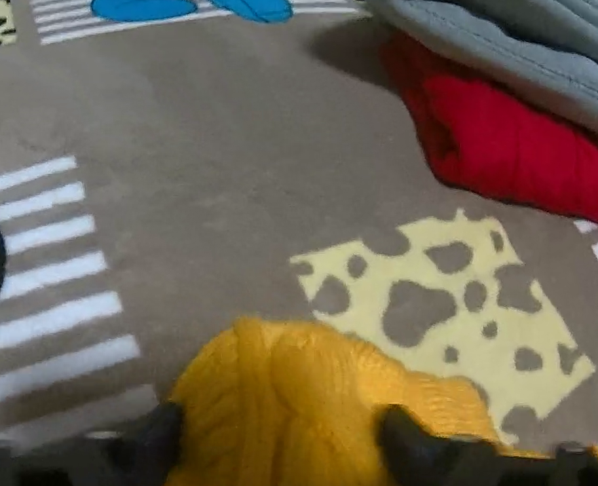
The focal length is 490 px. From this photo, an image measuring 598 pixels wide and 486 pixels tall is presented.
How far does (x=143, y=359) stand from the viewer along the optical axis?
0.186 meters

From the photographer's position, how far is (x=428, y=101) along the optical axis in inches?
12.61

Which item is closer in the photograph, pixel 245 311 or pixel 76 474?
pixel 76 474

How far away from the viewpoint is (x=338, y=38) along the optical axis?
407mm

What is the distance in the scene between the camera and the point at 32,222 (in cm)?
21.5

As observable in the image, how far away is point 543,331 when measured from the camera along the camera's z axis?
0.251 meters

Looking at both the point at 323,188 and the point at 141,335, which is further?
the point at 323,188

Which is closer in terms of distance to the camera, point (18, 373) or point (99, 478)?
point (99, 478)

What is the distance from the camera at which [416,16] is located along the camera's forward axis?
28.3cm

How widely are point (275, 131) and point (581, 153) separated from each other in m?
0.213

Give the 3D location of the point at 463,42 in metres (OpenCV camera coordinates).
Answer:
(0.105, -0.132, 0.284)

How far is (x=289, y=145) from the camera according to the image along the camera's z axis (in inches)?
11.59

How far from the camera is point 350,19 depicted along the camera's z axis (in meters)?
0.441

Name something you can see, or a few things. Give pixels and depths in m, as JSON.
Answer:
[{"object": "folded red sweater", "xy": [532, 156], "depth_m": 0.293}, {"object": "folded grey fleece", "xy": [499, 17], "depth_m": 0.285}]

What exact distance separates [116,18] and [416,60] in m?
0.246

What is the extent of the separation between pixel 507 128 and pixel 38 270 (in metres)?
0.282

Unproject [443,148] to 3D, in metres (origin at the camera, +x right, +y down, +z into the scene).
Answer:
(0.092, -0.062, 0.300)

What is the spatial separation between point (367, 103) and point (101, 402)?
27.0 cm
